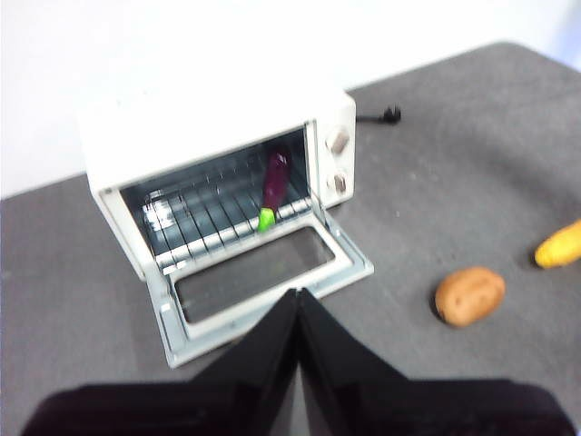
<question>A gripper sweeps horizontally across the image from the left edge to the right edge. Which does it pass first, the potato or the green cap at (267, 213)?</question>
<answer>The green cap.</answer>
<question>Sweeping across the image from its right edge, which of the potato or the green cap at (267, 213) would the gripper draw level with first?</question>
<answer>The potato.</answer>
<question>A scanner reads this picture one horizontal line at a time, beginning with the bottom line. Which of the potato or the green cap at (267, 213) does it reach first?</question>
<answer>The potato.</answer>
